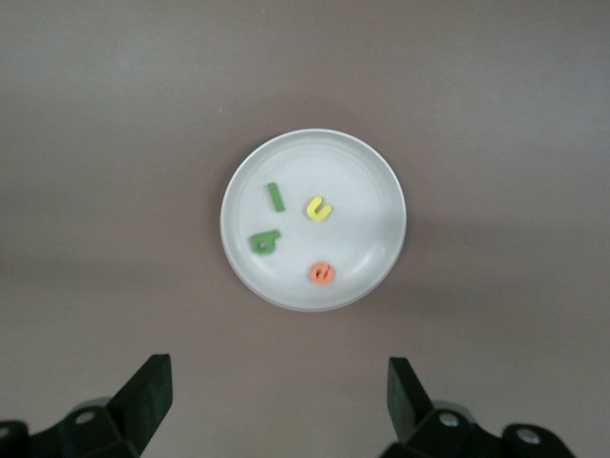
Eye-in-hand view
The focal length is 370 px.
Input: In the camera's picture, would you move the gripper up or down to point at the beige plate at pixel (x=366, y=181)?
Output: Up
Input: What is the projected distance from the fingertips to the beige plate at pixel (x=366, y=181) along the approach direction?
Output: ~9.9 inches
Input: Check whether the beige plate at pixel (x=366, y=181) lies right of the TCP. Yes or no?
Output: Yes
